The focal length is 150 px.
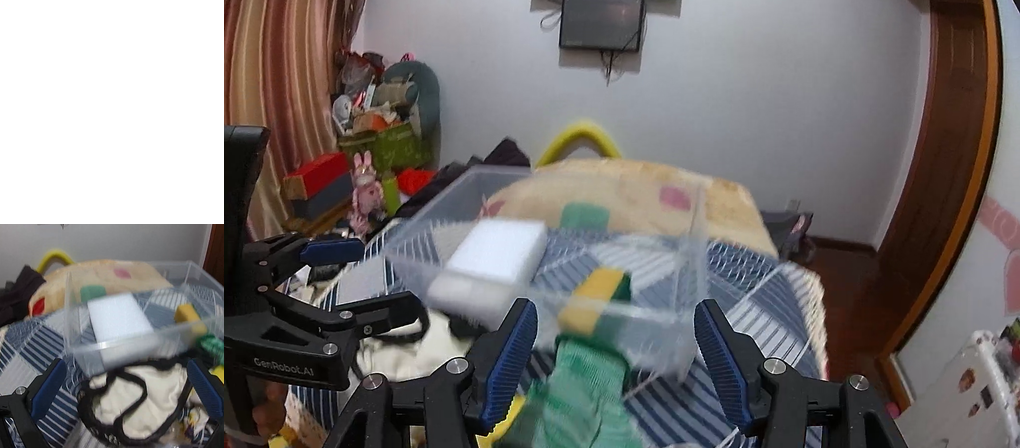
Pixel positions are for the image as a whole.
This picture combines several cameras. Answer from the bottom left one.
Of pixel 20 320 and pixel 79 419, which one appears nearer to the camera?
pixel 79 419

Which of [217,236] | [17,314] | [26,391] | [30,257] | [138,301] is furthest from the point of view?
[217,236]

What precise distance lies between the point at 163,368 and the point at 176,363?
1.9 centimetres

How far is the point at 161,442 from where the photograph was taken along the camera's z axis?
0.128 m

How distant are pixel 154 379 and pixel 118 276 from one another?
187mm

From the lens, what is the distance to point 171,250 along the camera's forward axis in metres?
1.569

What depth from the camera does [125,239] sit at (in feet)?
4.358

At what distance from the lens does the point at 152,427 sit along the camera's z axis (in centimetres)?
11.2

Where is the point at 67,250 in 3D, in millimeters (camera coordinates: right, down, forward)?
(-468, -832, 1243)

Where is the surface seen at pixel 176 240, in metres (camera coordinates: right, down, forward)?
(0.827, -1.224, 1.485)

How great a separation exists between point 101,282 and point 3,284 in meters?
1.575

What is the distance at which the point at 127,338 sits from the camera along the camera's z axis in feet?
0.460

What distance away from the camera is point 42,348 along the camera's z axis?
216 millimetres

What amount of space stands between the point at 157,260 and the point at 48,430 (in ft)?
6.391

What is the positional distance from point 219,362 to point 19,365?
0.286m

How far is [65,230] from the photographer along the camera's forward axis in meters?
1.091

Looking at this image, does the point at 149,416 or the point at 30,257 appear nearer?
the point at 149,416

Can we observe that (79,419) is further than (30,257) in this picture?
No

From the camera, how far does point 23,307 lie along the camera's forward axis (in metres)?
0.578

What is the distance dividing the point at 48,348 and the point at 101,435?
0.513ft

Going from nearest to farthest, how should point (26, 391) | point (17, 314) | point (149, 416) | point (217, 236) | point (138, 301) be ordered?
point (26, 391), point (149, 416), point (138, 301), point (17, 314), point (217, 236)

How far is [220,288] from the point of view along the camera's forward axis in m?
0.192

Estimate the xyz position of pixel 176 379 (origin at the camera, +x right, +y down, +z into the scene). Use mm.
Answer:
(70, 50, 147)
